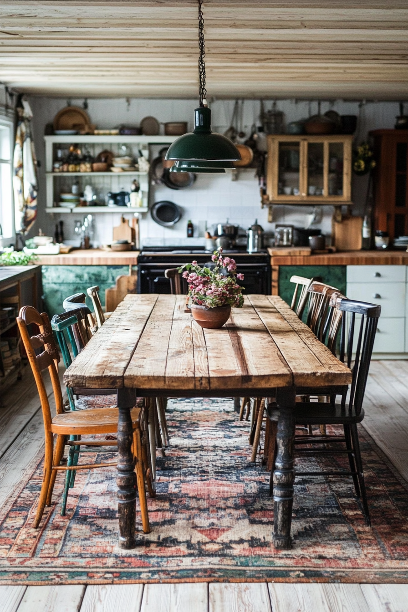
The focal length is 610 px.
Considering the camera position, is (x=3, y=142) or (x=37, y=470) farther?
(x=3, y=142)

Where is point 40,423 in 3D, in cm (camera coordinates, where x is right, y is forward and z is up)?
(-111, 419, -80)

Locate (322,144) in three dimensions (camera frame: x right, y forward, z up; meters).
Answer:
(1.20, 6.21, 1.63)

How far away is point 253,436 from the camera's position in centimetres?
382

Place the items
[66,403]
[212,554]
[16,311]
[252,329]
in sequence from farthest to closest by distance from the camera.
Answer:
[16,311] > [66,403] > [252,329] > [212,554]

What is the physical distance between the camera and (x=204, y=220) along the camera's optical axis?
21.9ft

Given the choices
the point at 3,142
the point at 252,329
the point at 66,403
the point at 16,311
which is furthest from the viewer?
the point at 3,142

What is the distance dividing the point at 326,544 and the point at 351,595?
1.14 ft

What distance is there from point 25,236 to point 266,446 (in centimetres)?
408

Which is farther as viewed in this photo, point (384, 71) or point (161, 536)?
point (384, 71)

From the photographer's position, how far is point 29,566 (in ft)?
8.21

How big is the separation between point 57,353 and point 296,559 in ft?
4.69

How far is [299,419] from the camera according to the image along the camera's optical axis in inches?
113

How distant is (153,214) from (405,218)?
8.80 ft

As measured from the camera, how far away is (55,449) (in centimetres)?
296

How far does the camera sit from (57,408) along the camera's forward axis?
301cm

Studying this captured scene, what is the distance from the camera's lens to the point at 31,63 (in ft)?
15.6

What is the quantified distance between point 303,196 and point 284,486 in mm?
4158

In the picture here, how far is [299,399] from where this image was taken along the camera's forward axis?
12.8 ft

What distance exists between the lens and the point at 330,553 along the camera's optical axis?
260cm

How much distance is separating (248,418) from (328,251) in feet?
8.70

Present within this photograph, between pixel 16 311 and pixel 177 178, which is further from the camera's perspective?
pixel 177 178

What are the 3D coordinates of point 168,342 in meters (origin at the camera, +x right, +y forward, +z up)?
(-0.18, 3.09, -0.18)
